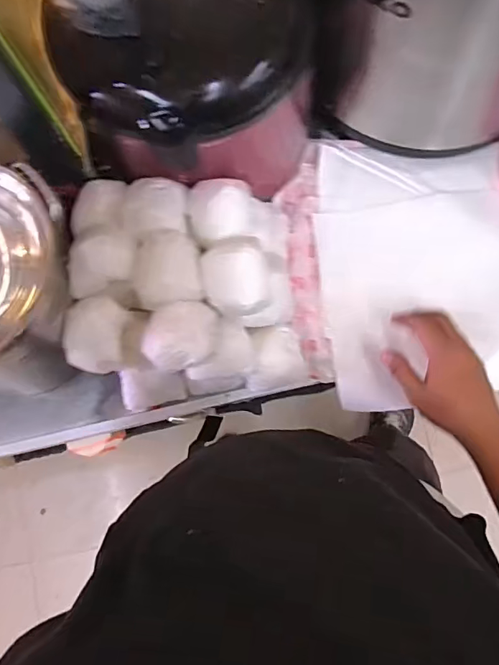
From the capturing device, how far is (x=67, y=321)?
1.766 feet

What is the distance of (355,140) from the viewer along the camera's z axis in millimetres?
683

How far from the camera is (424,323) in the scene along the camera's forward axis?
525 mm

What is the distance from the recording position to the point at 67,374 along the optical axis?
2.063 feet

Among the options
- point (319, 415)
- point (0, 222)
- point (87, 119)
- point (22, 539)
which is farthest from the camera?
point (22, 539)

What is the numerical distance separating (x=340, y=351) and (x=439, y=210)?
9.10 inches

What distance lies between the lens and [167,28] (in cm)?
52.4

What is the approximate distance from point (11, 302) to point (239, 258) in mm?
215

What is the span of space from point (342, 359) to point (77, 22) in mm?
433

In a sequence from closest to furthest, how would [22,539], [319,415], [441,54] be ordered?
[441,54] → [319,415] → [22,539]

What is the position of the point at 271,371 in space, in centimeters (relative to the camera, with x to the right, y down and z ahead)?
(2.6, 4.6, 57.7)

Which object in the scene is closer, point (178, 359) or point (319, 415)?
point (178, 359)

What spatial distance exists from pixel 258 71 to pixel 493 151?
14.07 inches

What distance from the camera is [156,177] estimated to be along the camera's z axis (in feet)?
1.79

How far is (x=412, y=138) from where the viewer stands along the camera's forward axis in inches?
26.42

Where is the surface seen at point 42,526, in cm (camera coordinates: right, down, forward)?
(-57.3, 54.0, 136.9)

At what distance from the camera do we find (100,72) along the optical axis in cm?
49.5

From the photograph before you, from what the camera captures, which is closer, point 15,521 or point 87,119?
point 87,119

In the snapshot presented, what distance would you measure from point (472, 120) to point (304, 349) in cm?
36.2

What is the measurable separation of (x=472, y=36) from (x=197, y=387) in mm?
501

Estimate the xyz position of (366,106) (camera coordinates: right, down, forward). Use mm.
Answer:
(152, -291, 650)

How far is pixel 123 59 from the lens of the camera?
0.51 meters

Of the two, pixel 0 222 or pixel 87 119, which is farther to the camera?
pixel 87 119
